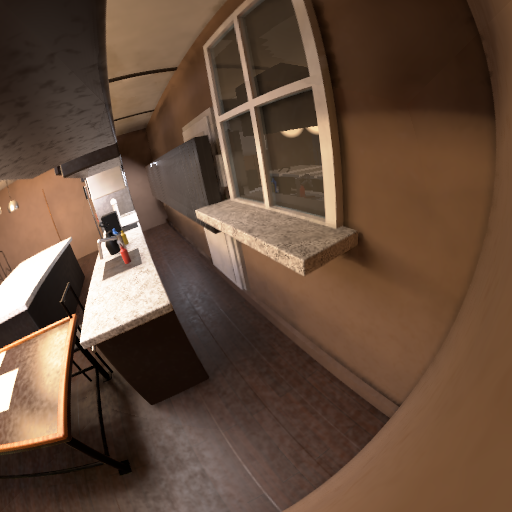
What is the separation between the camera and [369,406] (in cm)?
122.3

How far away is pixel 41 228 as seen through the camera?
4252 mm

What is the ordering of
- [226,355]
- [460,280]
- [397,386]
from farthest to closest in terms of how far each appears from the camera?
[226,355] → [397,386] → [460,280]

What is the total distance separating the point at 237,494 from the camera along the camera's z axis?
0.810m

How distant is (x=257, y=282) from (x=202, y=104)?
6.453 feet

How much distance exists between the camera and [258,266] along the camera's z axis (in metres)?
2.178

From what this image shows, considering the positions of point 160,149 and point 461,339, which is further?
point 160,149

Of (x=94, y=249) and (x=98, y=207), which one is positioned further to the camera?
(x=94, y=249)

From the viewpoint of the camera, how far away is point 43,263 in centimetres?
242.2

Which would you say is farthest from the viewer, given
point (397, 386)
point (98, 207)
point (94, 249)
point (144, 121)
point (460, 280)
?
point (94, 249)

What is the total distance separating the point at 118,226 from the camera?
2.921 meters

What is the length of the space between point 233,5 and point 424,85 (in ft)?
4.906

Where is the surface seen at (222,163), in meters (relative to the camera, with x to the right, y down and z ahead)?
(-0.301, -0.831, 1.871)

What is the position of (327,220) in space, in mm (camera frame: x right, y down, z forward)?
(366, -182, 1093)

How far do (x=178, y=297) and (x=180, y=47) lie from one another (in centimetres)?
308.9

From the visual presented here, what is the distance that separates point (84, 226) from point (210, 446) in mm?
6444

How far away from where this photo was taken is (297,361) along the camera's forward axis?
174.9cm

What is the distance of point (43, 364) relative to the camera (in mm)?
976

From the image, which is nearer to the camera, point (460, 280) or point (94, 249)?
point (460, 280)

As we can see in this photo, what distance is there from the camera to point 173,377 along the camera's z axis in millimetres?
1484

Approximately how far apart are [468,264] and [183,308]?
108.82 inches

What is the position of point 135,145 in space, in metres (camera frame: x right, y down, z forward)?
(-3.435, -3.150, 5.173)

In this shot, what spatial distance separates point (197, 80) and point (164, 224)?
515.8 cm
